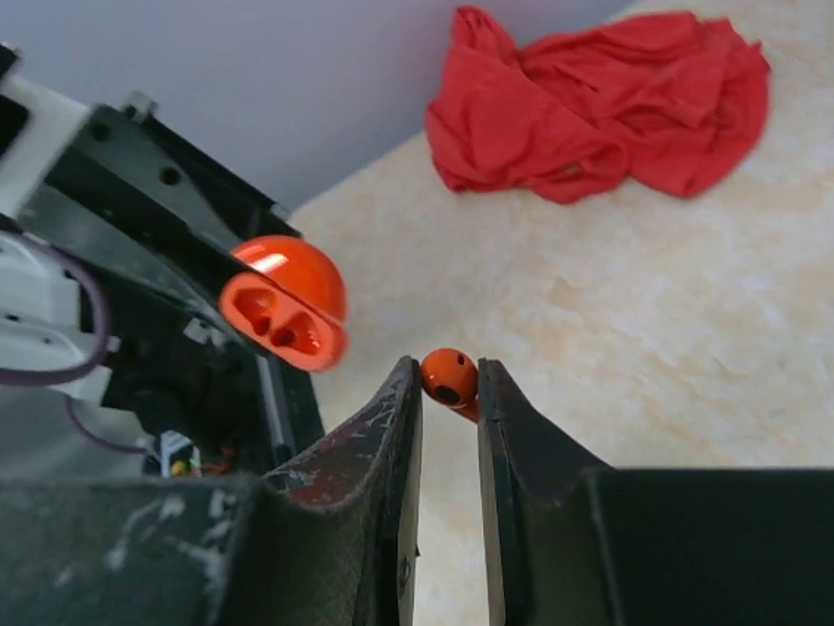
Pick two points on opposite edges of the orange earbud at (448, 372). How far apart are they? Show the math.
Actual span ≈ 1.5 cm
Edge pixels: (448, 348), (450, 408)
Span in the image = sqrt((450 - 448)^2 + (408 - 348)^2) = 60 px
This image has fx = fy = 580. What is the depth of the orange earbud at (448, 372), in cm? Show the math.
Depth = focal length * actual span / span in the image = 580 * 1.5 / 60 = 14.5 cm
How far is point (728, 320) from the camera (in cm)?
43.3
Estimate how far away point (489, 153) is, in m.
0.582
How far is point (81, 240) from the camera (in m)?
0.236
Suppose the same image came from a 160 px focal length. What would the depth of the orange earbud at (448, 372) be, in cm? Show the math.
Depth = focal length * actual span / span in the image = 160 * 1.5 / 60 = 4.0 cm
